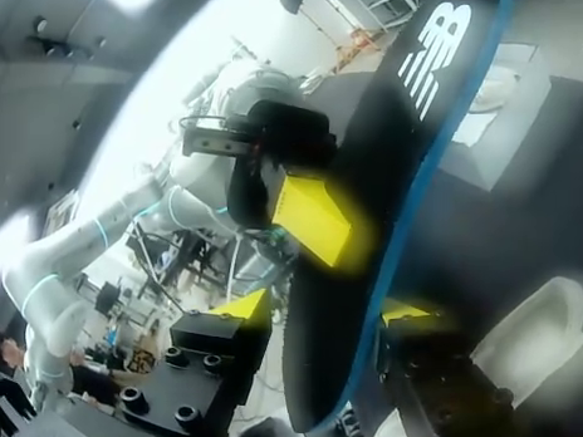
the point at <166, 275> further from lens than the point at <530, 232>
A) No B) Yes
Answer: B
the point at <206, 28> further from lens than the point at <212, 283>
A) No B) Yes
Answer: B
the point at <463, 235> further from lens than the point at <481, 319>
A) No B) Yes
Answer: B
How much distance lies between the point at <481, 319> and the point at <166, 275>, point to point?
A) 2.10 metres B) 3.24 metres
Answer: A
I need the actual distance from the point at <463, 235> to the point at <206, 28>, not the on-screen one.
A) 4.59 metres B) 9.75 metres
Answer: A
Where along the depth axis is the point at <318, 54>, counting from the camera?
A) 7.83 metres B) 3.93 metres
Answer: B
